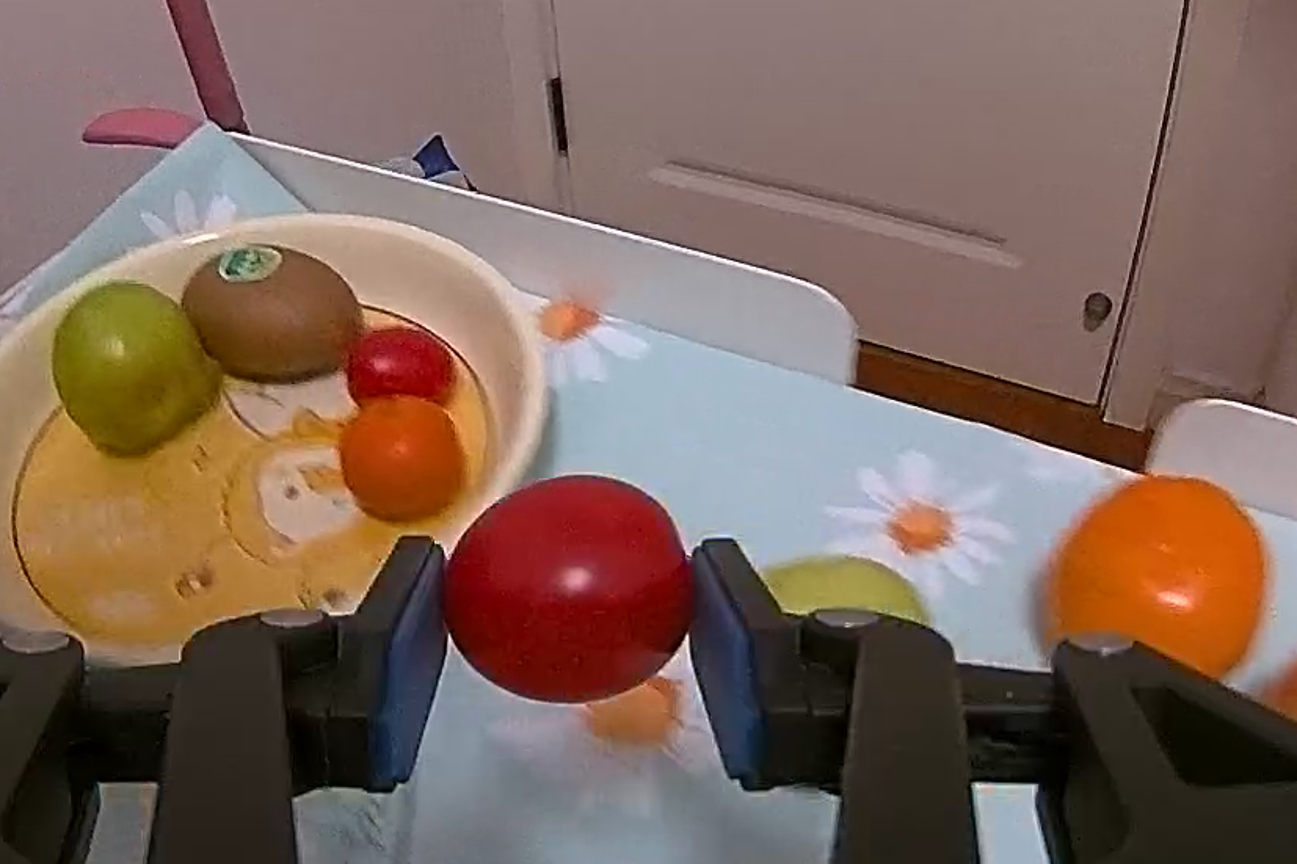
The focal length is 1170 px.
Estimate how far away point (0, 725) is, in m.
0.074
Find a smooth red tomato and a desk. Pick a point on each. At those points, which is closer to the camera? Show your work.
Smooth red tomato: pixel (568, 588), depth ≈ 12.8 cm
Desk: pixel (858, 455), depth ≈ 35.5 cm
Depths: 12.8 < 35.5
Closer: smooth red tomato
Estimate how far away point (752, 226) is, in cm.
150.2
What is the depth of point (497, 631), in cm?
13.0
